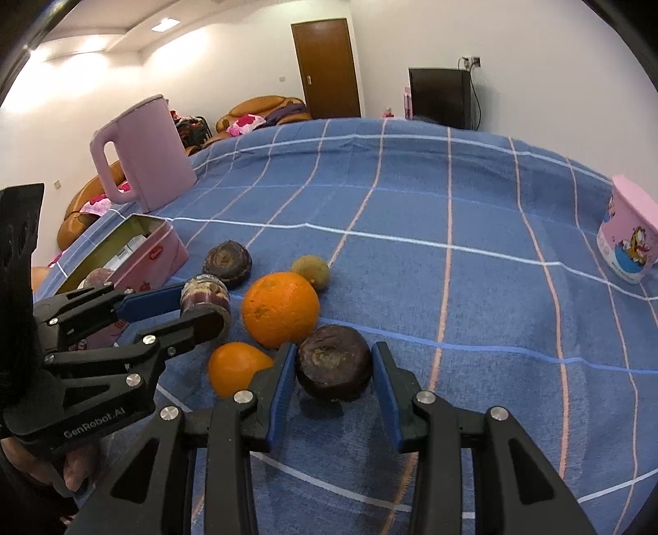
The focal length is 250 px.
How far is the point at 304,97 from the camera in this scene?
3.26m

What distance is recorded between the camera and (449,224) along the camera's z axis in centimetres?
21.1

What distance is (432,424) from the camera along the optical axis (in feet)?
0.20

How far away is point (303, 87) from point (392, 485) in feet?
14.62

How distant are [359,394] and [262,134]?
1.393 feet

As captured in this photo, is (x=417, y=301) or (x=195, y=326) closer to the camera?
(x=195, y=326)

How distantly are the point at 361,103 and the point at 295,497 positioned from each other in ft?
15.47

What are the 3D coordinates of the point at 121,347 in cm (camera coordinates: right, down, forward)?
(-9.7, 2.9, 8.4)

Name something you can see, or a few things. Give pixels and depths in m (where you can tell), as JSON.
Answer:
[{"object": "blue checked cloth", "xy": [453, 205], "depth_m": 0.232}, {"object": "pink cartoon cup", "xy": [626, 232]}, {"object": "dark passion fruit", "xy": [334, 368], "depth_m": 0.109}, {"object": "pink kettle", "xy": [144, 153], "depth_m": 0.313}]

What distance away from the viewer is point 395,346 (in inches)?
5.46

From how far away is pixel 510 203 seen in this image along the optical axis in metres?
0.23

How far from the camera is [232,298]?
18.4 centimetres

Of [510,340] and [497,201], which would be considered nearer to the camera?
[510,340]

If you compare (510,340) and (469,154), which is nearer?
(510,340)

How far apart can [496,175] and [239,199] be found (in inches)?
13.00

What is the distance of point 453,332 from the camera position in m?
0.14

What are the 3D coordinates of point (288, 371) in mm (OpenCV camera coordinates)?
(-18, 36, 98)

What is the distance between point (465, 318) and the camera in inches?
5.58
